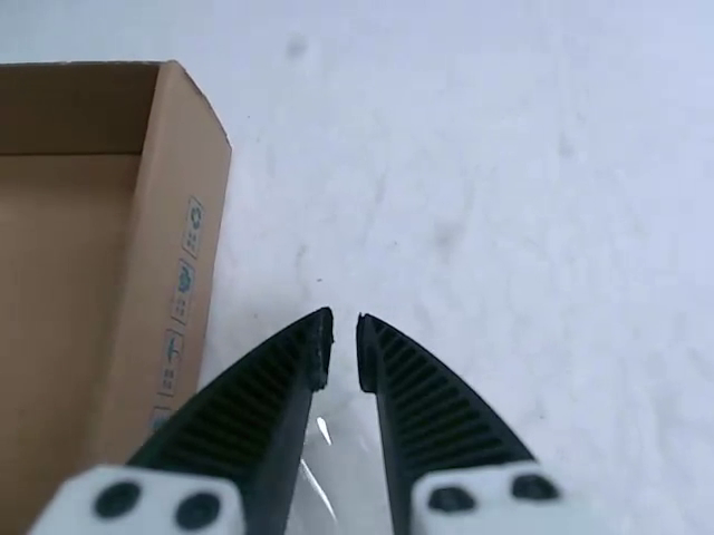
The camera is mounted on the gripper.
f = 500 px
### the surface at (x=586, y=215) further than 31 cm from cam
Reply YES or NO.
NO

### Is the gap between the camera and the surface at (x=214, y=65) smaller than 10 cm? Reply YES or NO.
NO

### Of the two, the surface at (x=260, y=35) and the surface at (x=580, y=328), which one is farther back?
The surface at (x=260, y=35)

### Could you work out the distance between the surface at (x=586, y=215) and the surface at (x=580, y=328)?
About 4.5 cm

